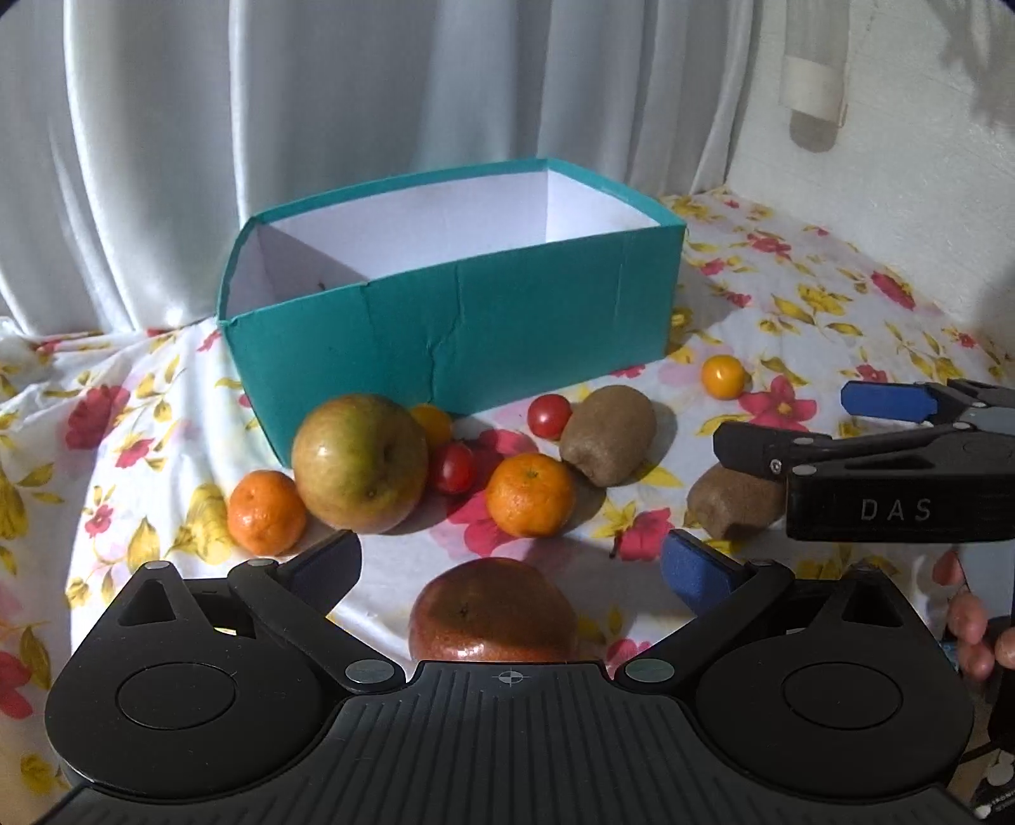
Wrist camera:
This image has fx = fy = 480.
### Comparing the orange near (530, 491) with the teal box near (467, 290), which is smaller in real life?
orange

### What displacement of the brown kiwi near (608, 436), in camera-frame left/right, up/down and forward/back, would make it coincide with the teal box near (467, 290)? (Unit: centimetres) Positive means right and up and forward.
[-7.4, +7.8, +0.2]

### To get to the orange near (530, 491), what vertical direction in the photo does the teal box near (467, 290) need to move in?
down

### Does the brown kiwi measure under 3 centimeters across?
No.

